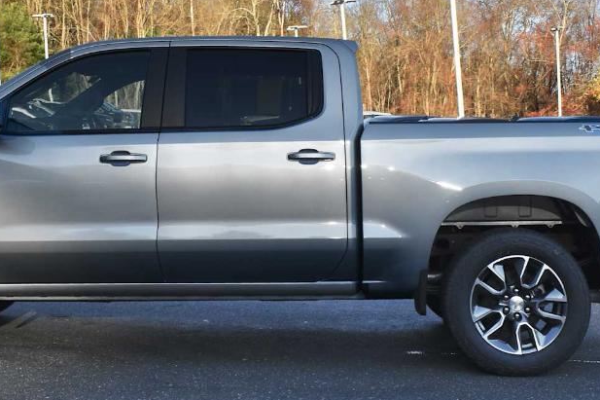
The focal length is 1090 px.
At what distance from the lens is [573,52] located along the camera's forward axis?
217 ft

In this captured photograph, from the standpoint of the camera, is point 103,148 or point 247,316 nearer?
point 103,148

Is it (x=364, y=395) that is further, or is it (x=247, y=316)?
(x=247, y=316)

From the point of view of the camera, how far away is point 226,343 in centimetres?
730

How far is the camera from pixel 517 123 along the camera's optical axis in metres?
6.34

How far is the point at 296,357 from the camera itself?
6856 mm

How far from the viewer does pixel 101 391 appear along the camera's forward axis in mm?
5875

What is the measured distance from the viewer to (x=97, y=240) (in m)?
6.15

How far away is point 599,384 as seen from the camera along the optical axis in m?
6.19

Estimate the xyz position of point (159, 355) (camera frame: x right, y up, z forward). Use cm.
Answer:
(-88, -98, 685)

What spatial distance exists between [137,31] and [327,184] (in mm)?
49049

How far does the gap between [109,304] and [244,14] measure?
170 ft

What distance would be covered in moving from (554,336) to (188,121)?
7.92 feet

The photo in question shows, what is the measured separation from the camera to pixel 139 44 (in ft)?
21.4

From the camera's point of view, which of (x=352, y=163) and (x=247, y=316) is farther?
(x=247, y=316)

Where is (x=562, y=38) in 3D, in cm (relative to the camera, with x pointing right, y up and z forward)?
(1575, 972, 6659)

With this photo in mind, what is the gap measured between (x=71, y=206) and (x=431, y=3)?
56879 mm

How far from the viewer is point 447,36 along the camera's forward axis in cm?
6188

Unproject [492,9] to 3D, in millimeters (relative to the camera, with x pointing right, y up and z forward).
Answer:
(11352, 11274, 65113)

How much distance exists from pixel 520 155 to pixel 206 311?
3224 mm

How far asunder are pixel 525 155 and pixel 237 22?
54.0m
